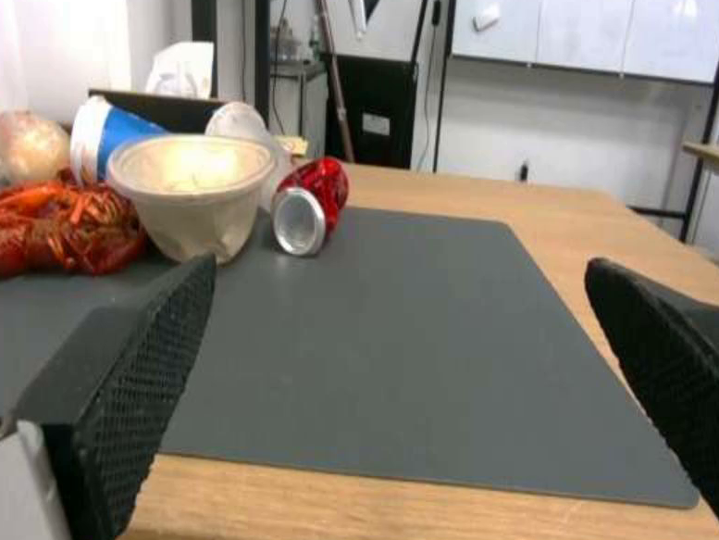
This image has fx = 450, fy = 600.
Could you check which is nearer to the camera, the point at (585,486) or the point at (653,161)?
point at (585,486)
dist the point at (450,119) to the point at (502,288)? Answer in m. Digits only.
2.61
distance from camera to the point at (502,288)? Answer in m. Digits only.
0.44
